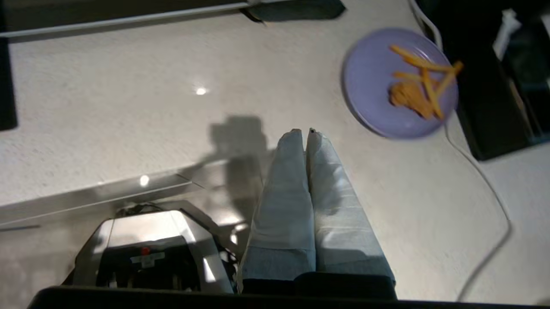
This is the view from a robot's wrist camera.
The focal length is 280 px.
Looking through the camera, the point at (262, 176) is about 40.7 centimeters away.
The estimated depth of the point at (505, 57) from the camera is 46.1 centimeters.
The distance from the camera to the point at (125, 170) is 38.6 centimeters.
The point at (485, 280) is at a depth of 43.3 centimeters.
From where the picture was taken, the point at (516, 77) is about 45.7 centimeters away.
